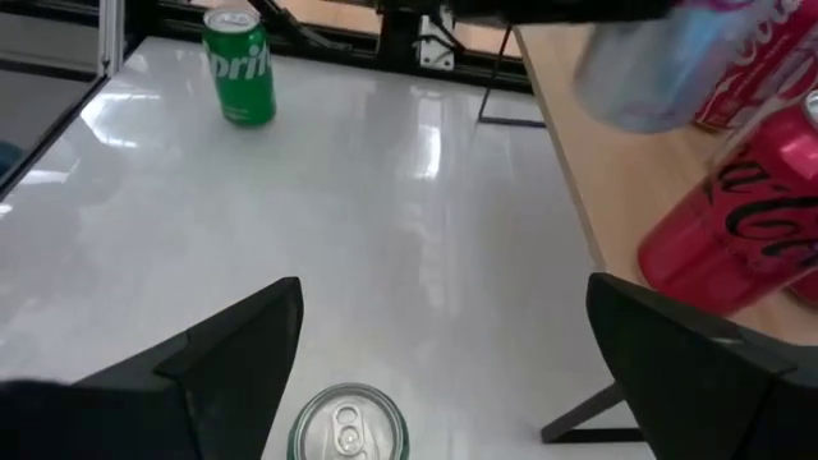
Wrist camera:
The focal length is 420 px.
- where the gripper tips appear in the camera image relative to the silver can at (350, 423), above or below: above
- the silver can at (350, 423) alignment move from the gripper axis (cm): left 4.0 and down 11.4
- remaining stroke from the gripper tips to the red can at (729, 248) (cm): 9.4
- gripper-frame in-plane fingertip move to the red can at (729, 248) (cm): right 15.1 and down 2.5
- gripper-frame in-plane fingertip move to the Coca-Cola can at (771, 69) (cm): right 27.7 and up 6.1
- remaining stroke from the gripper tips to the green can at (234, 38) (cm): 37.2
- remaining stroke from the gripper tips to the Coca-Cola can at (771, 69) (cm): 25.4
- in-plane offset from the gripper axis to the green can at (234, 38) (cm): left 19.0 and up 9.2
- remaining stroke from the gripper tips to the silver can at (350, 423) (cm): 7.0
